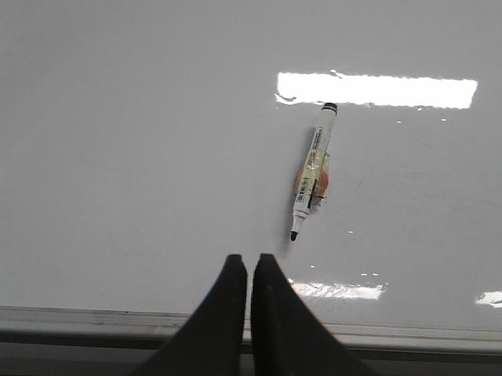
Query: How far is the marker from the end effector fingertips (mm)? A rough figure will do. Leave out the unit.
Result: 247
